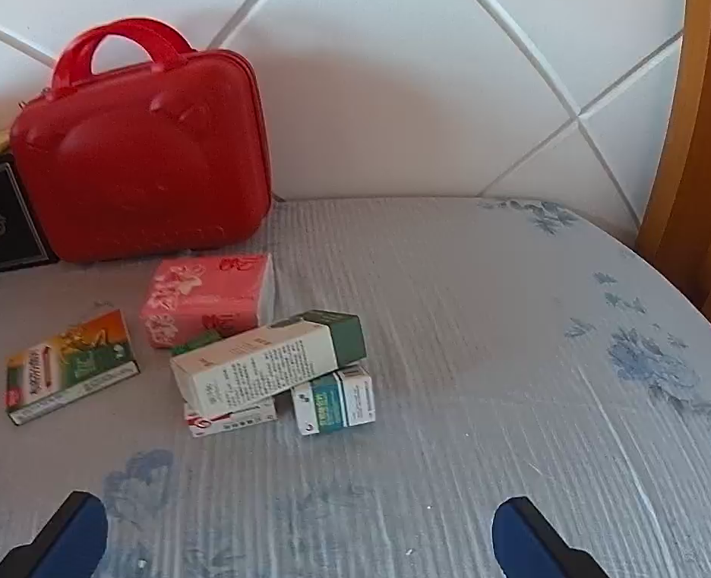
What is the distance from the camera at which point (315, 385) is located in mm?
336

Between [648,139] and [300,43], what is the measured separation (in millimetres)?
551

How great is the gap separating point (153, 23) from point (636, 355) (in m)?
0.628

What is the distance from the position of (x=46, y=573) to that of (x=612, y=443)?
1.317ft

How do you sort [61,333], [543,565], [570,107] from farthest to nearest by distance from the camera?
1. [570,107]
2. [61,333]
3. [543,565]

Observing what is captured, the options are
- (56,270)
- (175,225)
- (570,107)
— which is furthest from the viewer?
(570,107)

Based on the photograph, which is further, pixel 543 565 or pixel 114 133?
pixel 114 133

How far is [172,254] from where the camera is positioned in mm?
556

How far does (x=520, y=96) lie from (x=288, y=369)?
1.687 ft

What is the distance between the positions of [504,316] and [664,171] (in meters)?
0.397

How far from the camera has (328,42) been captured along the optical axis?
543mm

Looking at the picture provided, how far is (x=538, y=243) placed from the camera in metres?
0.576

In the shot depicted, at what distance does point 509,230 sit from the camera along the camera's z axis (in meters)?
0.598

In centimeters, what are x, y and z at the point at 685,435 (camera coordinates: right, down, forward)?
(31.5, 11.8, 34.1)

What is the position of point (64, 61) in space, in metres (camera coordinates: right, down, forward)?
(-0.305, -0.270, 0.401)

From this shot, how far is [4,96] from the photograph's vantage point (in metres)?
0.509

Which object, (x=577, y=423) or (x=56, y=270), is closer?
(x=577, y=423)

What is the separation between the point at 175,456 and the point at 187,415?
0.037 meters

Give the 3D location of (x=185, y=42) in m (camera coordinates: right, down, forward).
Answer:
(-0.183, -0.296, 0.464)

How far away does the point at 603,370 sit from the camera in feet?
1.332

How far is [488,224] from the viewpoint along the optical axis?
611 mm

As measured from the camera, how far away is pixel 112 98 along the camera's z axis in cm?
41.4

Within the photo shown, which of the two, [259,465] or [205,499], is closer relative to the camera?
[205,499]
